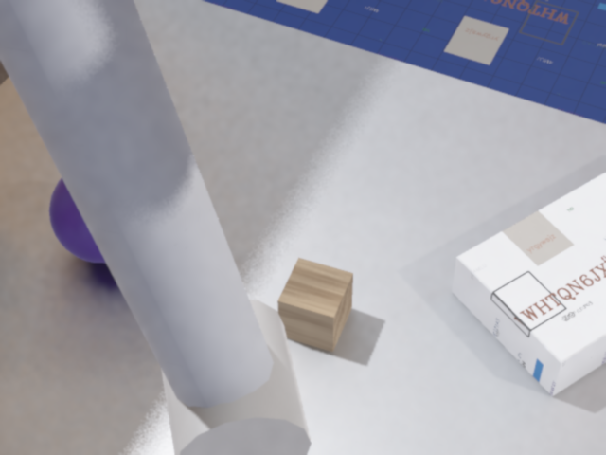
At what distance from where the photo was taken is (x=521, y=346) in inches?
30.11

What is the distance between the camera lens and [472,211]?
2.809 ft

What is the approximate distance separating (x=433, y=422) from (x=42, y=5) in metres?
0.459

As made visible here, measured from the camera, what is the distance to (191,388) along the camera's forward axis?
0.518 meters

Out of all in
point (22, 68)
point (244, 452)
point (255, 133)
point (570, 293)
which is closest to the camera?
point (22, 68)

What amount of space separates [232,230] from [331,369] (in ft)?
0.423

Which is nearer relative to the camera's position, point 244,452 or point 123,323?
point 244,452

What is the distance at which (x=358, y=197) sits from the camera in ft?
2.838

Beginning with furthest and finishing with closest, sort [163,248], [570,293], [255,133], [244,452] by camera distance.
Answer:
[255,133] > [570,293] > [244,452] > [163,248]

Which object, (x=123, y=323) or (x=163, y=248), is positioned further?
(x=123, y=323)

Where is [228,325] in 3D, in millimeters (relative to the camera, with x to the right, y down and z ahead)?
(-29, 38, 493)

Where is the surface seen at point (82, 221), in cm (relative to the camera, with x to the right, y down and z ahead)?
(-13.6, -0.4, 78.2)

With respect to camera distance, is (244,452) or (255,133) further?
(255,133)

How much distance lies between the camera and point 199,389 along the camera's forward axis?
0.517 meters

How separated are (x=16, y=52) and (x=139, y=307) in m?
0.135

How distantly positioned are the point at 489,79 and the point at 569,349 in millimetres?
1397

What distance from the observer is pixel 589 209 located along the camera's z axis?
0.808 m

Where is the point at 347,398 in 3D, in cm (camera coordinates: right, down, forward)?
(2.7, 10.3, 76.1)

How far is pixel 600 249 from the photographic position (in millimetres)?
786

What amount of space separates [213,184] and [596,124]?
27.9cm

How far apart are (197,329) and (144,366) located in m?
0.302

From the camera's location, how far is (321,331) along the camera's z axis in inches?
30.33

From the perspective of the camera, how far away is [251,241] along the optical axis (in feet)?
2.758
